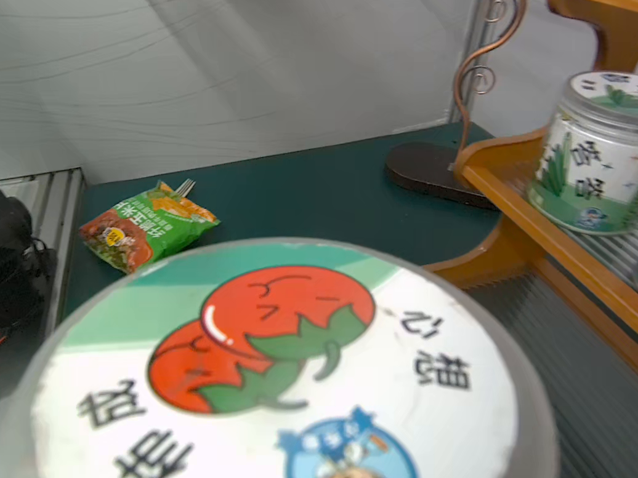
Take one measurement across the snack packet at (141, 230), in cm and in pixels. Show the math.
Actual size ≈ 14.6 cm
Edges: (95, 254), (194, 204)
Apparent size = √((194 − 95)² + (254 − 204)²) = 111 px
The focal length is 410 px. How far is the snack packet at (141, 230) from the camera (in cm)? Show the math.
Depth = focal length × actual size ÷ apparent size = 410 × 14.6 ÷ 111 = 53.9 cm
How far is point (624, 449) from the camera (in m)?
0.356
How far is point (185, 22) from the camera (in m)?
0.605
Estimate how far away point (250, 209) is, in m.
0.637
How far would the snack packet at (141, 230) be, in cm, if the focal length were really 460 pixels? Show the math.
Depth = focal length × actual size ÷ apparent size = 460 × 14.6 ÷ 111 = 60.5 cm
